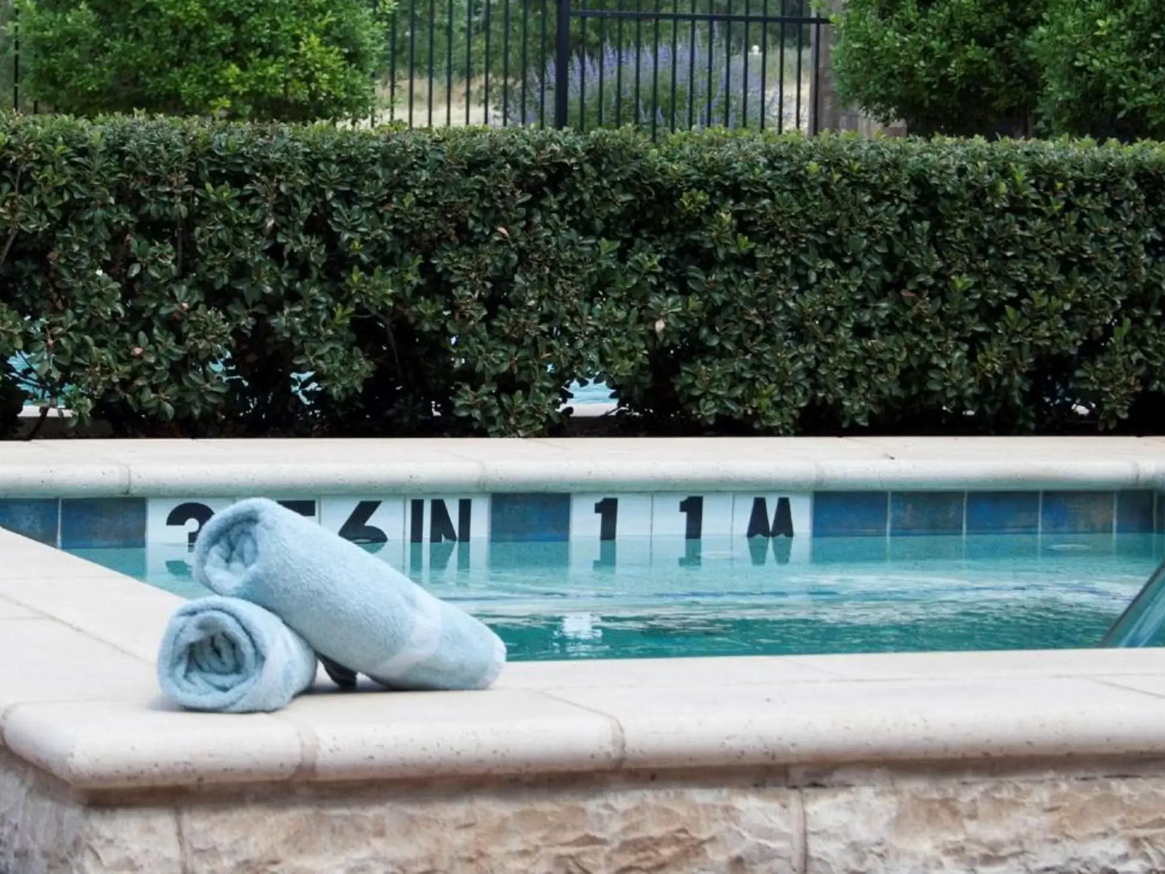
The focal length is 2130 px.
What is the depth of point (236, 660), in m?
3.32
